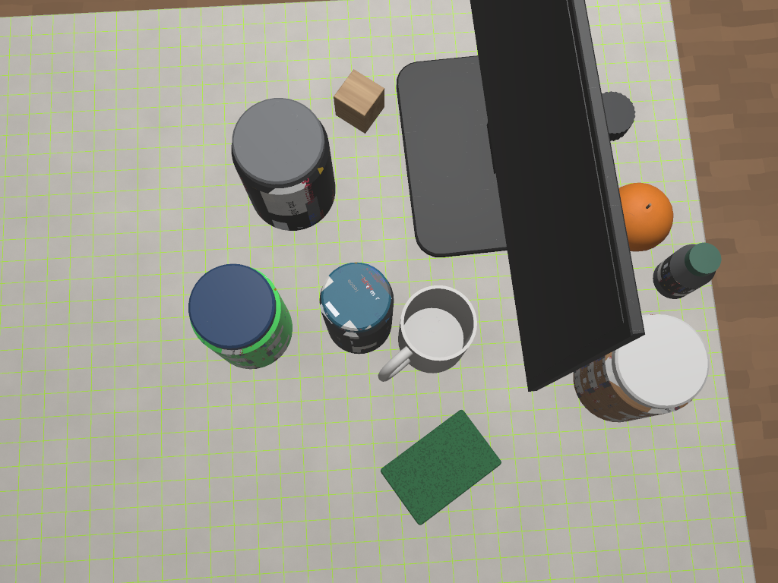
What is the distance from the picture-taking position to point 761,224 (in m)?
1.698

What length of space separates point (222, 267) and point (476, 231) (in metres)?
0.276

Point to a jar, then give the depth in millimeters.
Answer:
[284, 163], 748 millimeters

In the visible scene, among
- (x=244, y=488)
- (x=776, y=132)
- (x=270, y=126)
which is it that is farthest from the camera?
(x=776, y=132)

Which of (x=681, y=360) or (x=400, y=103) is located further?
(x=400, y=103)

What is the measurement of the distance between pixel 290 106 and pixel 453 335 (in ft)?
0.918

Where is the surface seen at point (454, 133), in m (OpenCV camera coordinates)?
(0.070, -0.169, 0.897)

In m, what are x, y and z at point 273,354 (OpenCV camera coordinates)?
(-0.111, 0.061, 0.813)

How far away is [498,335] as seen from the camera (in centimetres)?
86.2

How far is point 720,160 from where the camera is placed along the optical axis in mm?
1726

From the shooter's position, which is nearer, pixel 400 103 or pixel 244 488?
pixel 244 488

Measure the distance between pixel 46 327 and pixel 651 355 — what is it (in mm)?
589

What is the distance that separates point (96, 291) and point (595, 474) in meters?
0.538

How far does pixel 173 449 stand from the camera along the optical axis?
0.834 m

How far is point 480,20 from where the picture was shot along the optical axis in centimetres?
81.2

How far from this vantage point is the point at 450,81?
2.984 feet

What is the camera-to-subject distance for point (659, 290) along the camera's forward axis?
86.9 cm

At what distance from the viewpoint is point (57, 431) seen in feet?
2.743

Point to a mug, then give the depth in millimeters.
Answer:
[433,332], 858 millimeters
